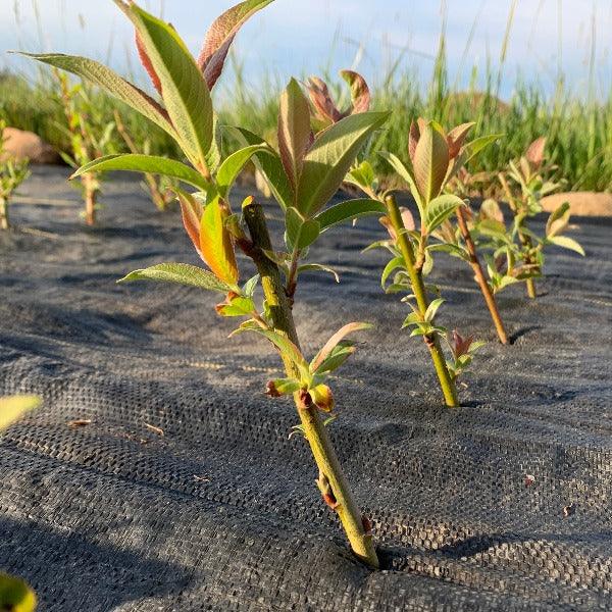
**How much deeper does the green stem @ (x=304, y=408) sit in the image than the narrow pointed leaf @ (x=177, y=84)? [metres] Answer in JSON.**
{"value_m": 0.068}

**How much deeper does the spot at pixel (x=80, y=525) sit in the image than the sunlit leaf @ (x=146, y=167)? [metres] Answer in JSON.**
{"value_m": 0.157}

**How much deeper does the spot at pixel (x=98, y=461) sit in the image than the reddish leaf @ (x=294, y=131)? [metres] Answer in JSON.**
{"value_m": 0.196}

